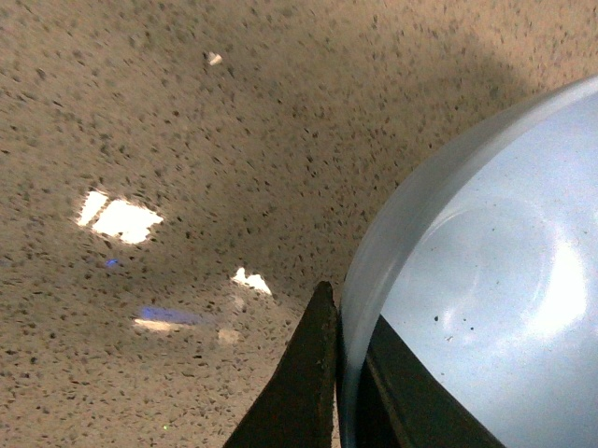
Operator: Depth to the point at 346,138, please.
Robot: 15.0 centimetres
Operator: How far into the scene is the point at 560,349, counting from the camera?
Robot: 14.3 centimetres
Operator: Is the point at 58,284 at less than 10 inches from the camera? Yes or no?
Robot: yes
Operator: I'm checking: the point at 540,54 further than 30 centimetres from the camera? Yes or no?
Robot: no
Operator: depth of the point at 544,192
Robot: 12.6 centimetres
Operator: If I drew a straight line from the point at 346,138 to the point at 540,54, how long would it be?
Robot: 10.3 centimetres
